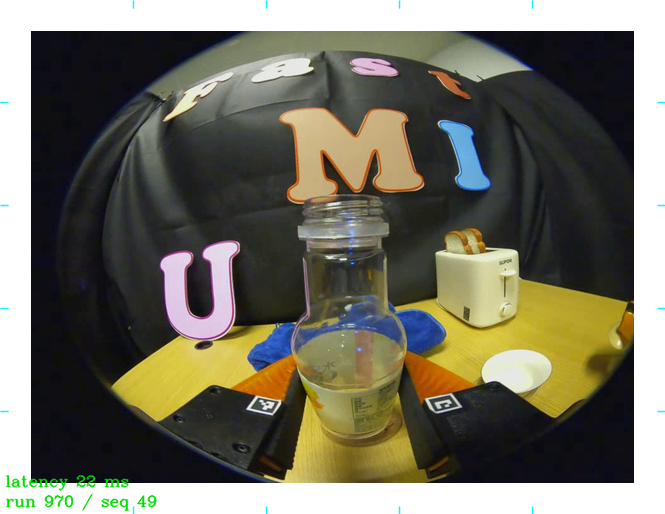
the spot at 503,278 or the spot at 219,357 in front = The spot at 503,278.
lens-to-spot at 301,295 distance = 21.6 inches.
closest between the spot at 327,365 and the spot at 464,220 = The spot at 327,365.
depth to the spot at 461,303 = 14.6 inches.
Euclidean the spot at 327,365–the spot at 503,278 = 15.9 inches.
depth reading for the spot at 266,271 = 20.9 inches.
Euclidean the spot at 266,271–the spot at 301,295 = 4.8 inches.
